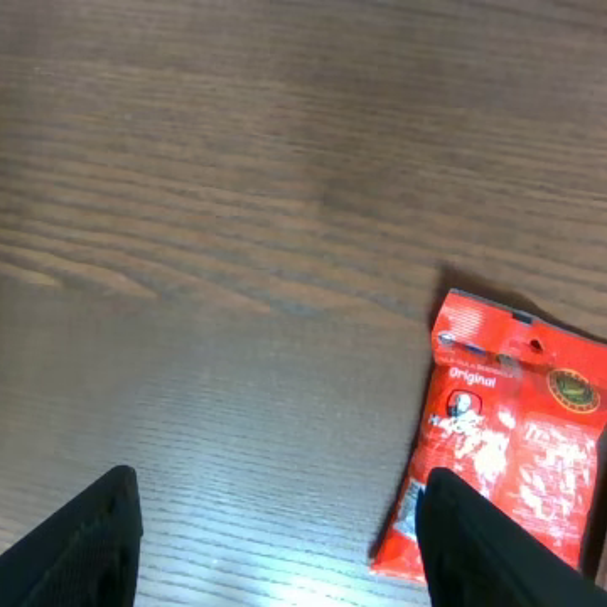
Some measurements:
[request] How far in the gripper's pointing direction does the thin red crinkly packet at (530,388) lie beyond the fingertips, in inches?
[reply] Close to 6.7 inches.
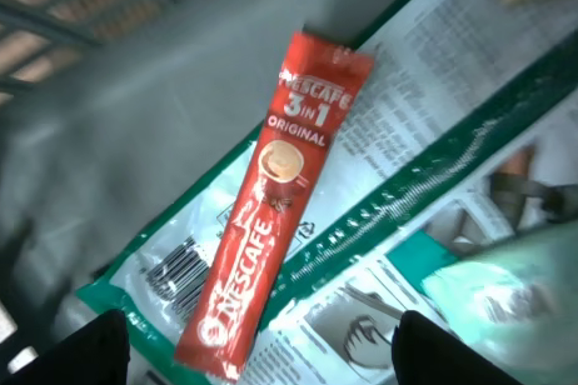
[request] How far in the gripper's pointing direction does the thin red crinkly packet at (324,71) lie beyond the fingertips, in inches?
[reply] Close to 3.6 inches.
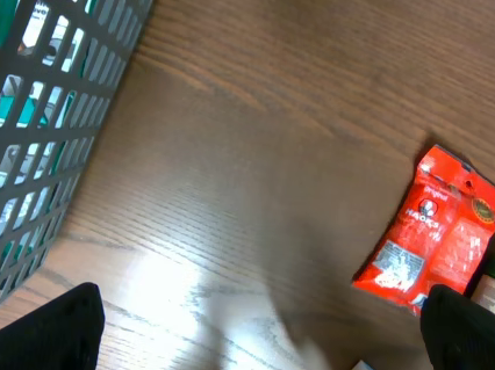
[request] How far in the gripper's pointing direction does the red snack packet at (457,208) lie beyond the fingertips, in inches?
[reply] Close to 9.8 inches.
